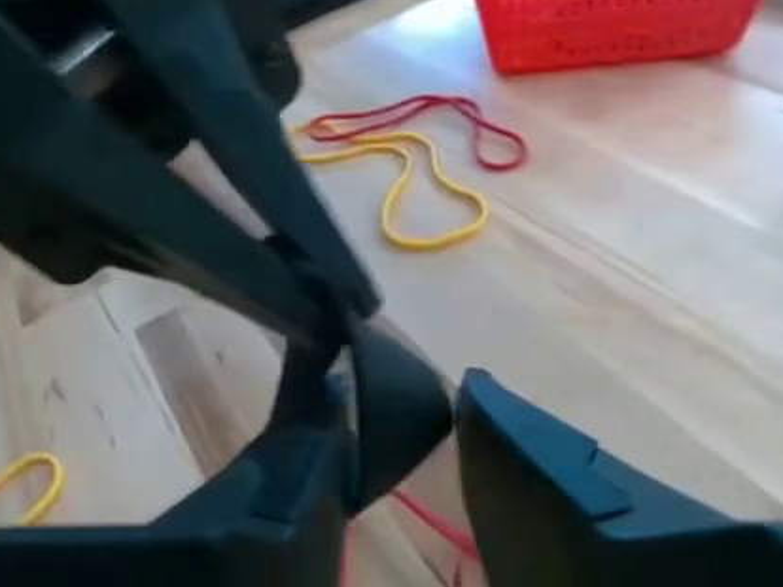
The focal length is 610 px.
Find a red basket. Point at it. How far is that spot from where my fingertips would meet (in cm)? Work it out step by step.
Where the fingertips would meet: at (411, 396), depth ≈ 10.9 cm
Red basket: at (581, 8), depth ≈ 31.0 cm
Ahead = object depth - fingertip depth = 31.0 - 10.9 = 20.1 cm
Right of the fingertips ≈ 10.6 cm
Down from the fingertips ≈ -16.2 cm
Straight-line distance = √(ahead² + right² + down²) = √(20.1² + 10.6² + (-16.2)²) = 27.9 cm
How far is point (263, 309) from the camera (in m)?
0.09
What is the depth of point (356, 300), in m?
0.09
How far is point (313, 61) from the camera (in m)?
0.41
